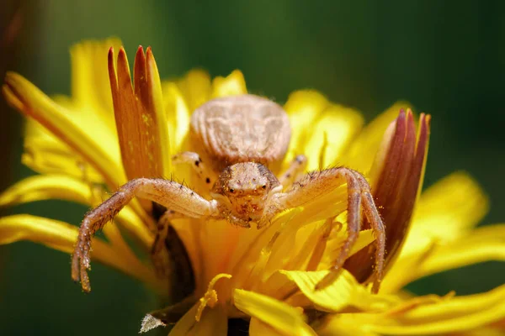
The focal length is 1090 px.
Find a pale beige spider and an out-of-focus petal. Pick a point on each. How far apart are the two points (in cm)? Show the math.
Pale beige spider: pixel (238, 181), depth ≈ 5.0 cm
Out-of-focus petal: pixel (140, 116), depth ≈ 4.6 cm
Gap in the image plane ≈ 0.5 cm
Depth gap = 5.0 − 4.6 = 0.4 cm
Straight-line distance = √(gap in the image plane² + depth gap²) = √(0.5² + 0.4²) = 0.6 cm
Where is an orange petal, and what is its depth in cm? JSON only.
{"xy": [396, 188], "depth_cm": 4.7}
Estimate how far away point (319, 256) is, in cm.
4.8
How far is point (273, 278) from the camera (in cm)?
4.6
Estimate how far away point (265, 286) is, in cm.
4.7
